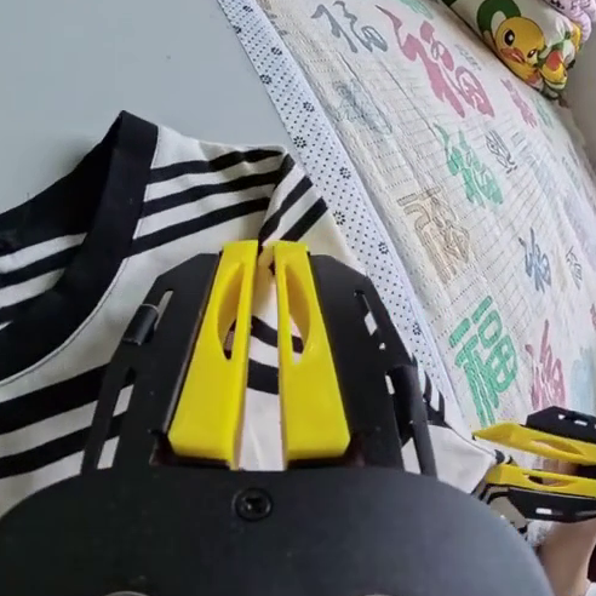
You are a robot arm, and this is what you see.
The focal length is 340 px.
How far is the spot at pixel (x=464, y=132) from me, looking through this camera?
35.3 cm

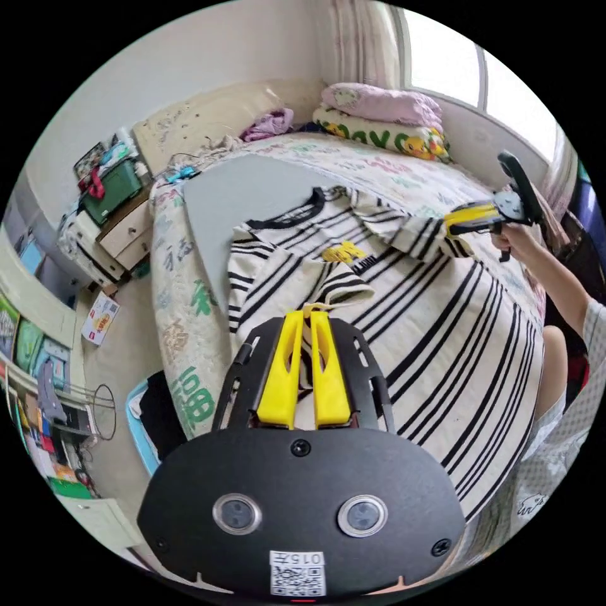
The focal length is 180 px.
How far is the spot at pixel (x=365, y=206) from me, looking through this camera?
36.5 cm

